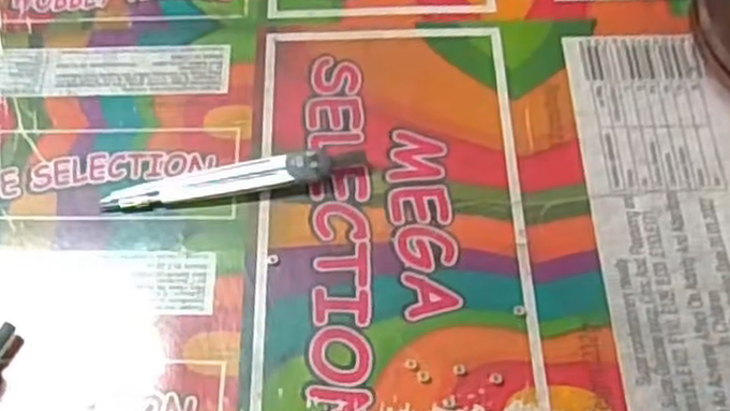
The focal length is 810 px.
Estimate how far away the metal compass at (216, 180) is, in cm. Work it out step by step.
Endpoints: (102, 207), (365, 158)
Physical size ≈ 11.4 cm
Size in the image = √((365 - 102)² + (207 - 158)²) = 268 px
Depth = focal length · physical size / size in the image = 810 · 11.4 / 268 = 34.5 cm
